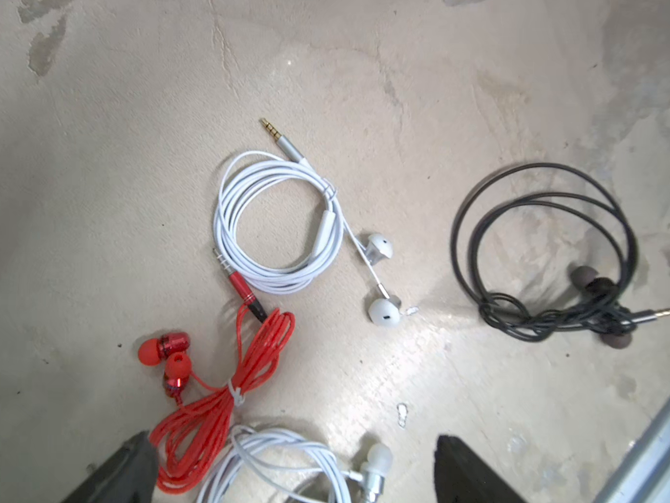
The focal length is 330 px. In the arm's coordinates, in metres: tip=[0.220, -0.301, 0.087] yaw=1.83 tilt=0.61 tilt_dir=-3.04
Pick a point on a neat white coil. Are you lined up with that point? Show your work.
Neat white coil: pixel (281, 281)
Where the gripper would land if it went straight down: (283, 391)
Gap right in the image ~ -0.002 m
Gap up in the image ~ 0.051 m
Image right, in the arm's axes = (cos(yaw), sin(yaw)) = (cos(1.83), sin(1.83)) = (-0.256, 0.967)
Image up, in the arm's axes = (-sin(yaw), cos(yaw)) = (-0.967, -0.256)
Move = gap right * image right + gap up * image up = -0.002 * (-0.256, 0.967) + 0.051 * (-0.967, -0.256) = (-0.049, -0.015) m
Goal = tip + move = (0.220, -0.301) + (-0.049, -0.015) = (0.171, -0.316) m
Distance to move = sqrt((-0.049)**2 + (-0.015)**2) = 0.051 m
Lined up (within 0.02 m)? 0.051 >= 0.02, so no
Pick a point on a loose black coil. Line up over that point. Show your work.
Loose black coil: pixel (555, 319)
Where the gripper would land if it went straight down: (283, 391)
Gap right in the image ~ 0.146 m
Gap up in the image ~ 0.033 m
Image right, in the arm's axes = (cos(yaw), sin(yaw)) = (cos(1.83), sin(1.83)) = (-0.256, 0.967)
Image up, in the arm's axes = (-sin(yaw), cos(yaw)) = (-0.967, -0.256)
Move = gap right * image right + gap up * image up = 0.146 * (-0.256, 0.967) + 0.033 * (-0.967, -0.256) = (-0.069, 0.133) m
Goal = tip + move = (0.220, -0.301) + (-0.069, 0.133) = (0.151, -0.168) m
Distance to move = sqrt((-0.069)**2 + 0.133**2) = 0.150 m
Lined up before the move (within 0.02 m)? 0.150 >= 0.02, so no
